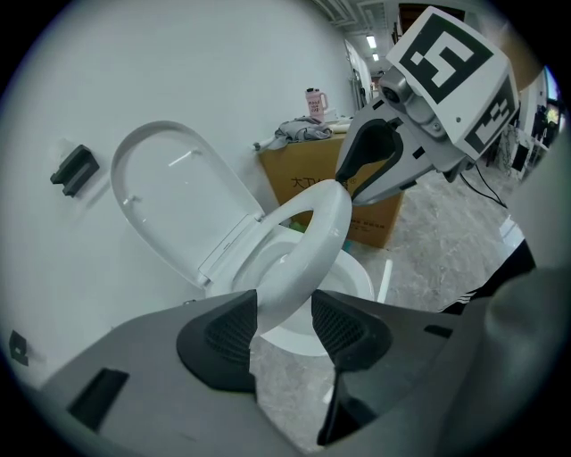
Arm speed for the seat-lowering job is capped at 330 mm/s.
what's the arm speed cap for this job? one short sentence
The arm speed is capped at 330 mm/s.
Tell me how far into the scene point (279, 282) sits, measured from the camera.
104 millimeters.
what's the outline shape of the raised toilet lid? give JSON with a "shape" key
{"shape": "oval"}
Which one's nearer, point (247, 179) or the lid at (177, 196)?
The lid at (177, 196).
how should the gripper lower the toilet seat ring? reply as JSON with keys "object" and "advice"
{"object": "toilet seat ring", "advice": "keep hold of the rim and follow the hinge arc down slowly so it doesn't slam"}
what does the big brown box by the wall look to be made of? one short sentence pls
It looks like it's made of cardboard.
